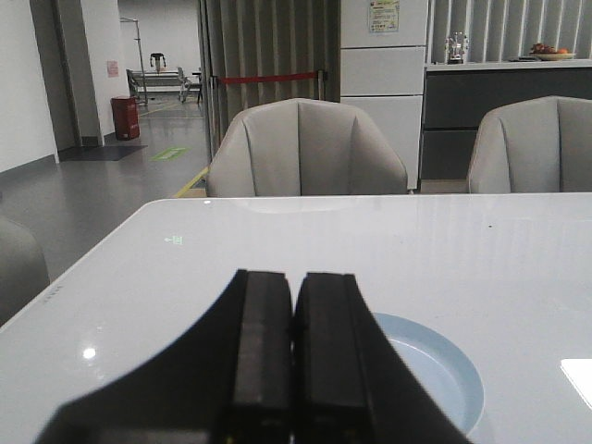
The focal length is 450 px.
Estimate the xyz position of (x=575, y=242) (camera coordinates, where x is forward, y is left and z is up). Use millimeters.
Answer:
(661, -403, -60)

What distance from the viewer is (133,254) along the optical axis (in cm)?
67.4

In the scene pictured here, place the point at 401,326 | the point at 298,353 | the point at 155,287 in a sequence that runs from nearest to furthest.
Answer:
the point at 298,353 → the point at 401,326 → the point at 155,287

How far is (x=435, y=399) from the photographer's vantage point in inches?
14.68

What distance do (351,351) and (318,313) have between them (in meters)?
0.01

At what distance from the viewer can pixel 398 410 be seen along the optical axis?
0.07 meters

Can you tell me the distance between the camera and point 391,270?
0.60 m

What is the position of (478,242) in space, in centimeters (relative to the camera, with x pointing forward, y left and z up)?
(67.2, -26.8, -6.1)

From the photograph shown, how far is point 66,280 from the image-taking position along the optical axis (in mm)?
601

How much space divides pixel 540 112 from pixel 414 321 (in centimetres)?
83.5

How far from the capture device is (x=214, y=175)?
1.08 meters

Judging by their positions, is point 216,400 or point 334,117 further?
point 334,117

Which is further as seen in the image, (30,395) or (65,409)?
(30,395)

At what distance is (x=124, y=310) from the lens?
20.52 inches

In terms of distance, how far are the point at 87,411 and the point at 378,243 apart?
0.64m

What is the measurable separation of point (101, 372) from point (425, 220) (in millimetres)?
543

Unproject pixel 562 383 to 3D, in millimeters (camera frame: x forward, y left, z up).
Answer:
(384, -223, -153)

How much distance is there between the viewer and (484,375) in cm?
39.9

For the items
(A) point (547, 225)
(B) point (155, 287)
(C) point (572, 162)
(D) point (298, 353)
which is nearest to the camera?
(D) point (298, 353)

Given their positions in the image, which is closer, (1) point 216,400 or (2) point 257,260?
(1) point 216,400

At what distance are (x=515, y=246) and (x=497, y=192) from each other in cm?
40.1

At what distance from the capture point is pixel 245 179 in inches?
45.17

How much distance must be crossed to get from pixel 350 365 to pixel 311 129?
3.779ft
